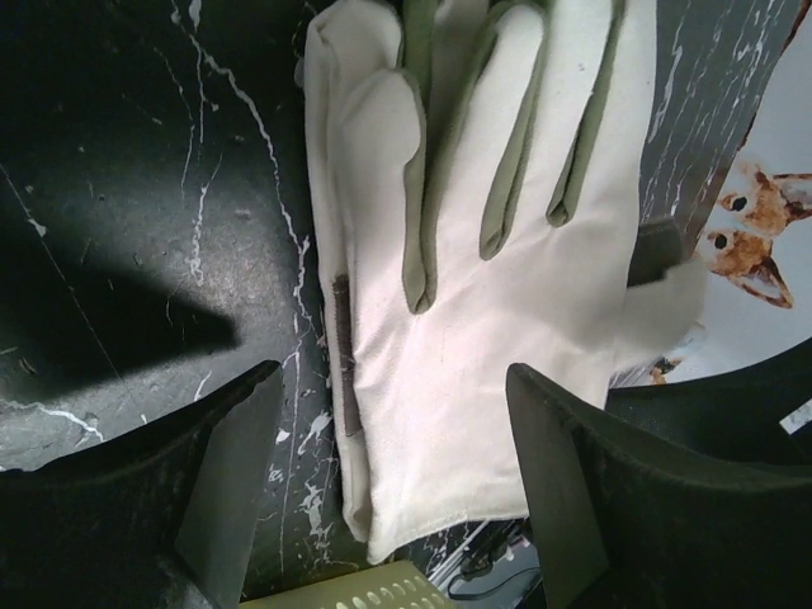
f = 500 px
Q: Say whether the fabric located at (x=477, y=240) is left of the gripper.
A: no
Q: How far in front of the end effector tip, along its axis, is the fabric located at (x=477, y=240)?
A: 50 mm
